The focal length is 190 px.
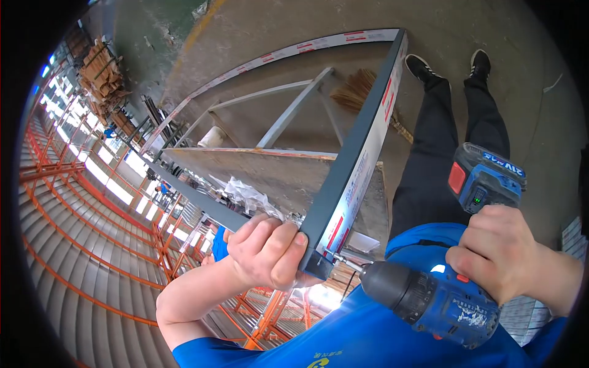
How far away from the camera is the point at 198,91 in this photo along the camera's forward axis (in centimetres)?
185.6

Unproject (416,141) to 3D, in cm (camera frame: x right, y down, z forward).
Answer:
(39.1, -18.2, 57.6)

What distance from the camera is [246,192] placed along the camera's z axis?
3.723ft

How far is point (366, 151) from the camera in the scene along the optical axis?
0.239m

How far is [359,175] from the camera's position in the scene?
0.236 metres

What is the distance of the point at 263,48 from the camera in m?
1.021

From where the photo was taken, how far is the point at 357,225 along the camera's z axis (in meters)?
0.811

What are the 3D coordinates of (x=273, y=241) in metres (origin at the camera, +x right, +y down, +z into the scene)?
(-0.031, 0.044, 0.162)

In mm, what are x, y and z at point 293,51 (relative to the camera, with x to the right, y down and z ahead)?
(-89, -879, 939)

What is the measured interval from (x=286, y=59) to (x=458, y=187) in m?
1.314

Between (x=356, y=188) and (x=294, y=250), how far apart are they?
0.117m

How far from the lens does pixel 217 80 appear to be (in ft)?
4.903

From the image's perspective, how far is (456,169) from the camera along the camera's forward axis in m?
0.182

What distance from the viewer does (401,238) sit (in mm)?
417
